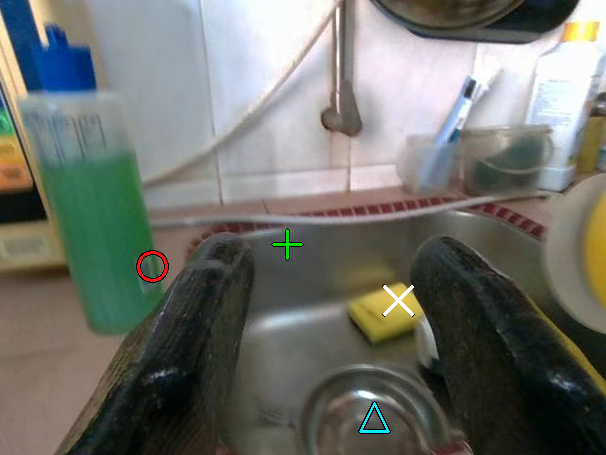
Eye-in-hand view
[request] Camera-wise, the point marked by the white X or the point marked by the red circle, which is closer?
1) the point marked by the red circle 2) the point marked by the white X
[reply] 1) the point marked by the red circle
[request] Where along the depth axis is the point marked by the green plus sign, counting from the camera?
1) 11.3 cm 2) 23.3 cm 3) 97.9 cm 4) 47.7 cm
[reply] 4) 47.7 cm
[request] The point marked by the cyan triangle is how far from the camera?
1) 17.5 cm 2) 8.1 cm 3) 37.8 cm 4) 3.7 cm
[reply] 3) 37.8 cm
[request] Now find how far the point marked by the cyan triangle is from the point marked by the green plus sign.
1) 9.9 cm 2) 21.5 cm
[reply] 2) 21.5 cm
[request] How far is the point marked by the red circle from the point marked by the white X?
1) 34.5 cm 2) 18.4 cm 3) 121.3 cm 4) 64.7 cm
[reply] 1) 34.5 cm
